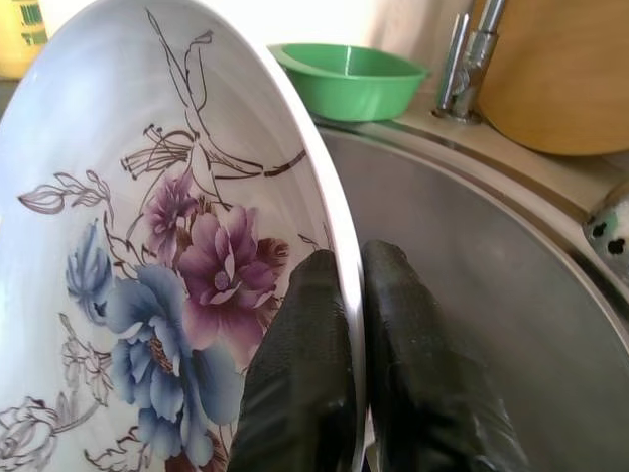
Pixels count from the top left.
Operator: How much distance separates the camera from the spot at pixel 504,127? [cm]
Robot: The range from the camera to the spot at pixel 504,127 is 39 centimeters.
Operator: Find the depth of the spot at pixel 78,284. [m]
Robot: Looking through the camera, the spot at pixel 78,284 is about 0.17 meters away.
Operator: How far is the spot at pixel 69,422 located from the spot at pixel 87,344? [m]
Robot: Measured point to point, the spot at pixel 69,422 and the spot at pixel 87,344 are 0.03 meters apart.
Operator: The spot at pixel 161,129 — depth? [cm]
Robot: From the viewpoint of this photo, the spot at pixel 161,129 is 14 centimeters away.
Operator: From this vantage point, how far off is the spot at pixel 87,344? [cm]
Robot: Relative to the camera, the spot at pixel 87,344 sits at a depth of 16 centimeters.
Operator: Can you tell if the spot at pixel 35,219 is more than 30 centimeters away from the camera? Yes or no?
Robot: no
